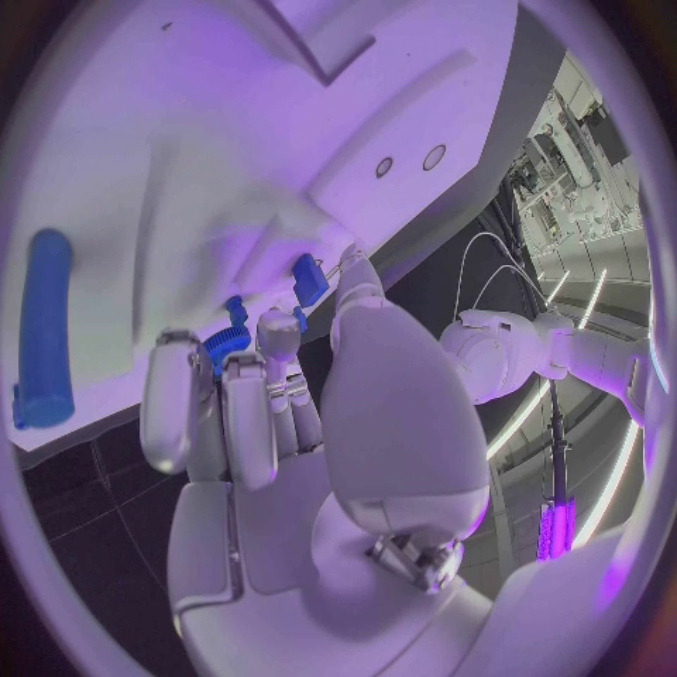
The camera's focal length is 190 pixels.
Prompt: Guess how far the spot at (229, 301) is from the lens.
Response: Depth: 127 millimeters.

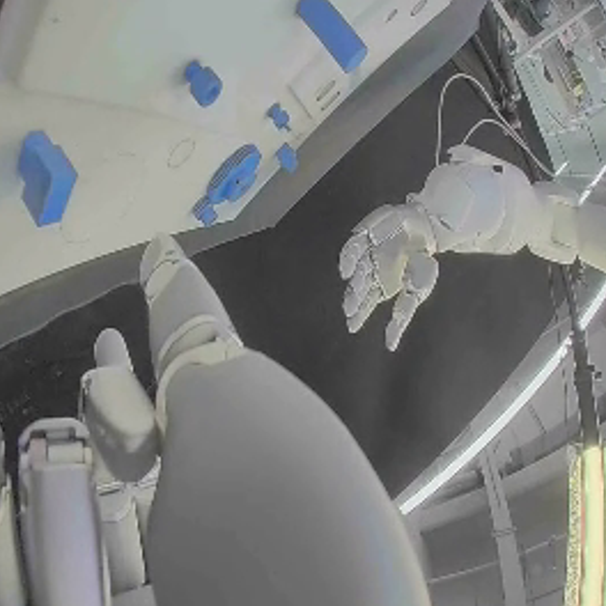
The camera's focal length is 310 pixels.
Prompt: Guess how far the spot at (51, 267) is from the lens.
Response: Depth: 155 millimeters.

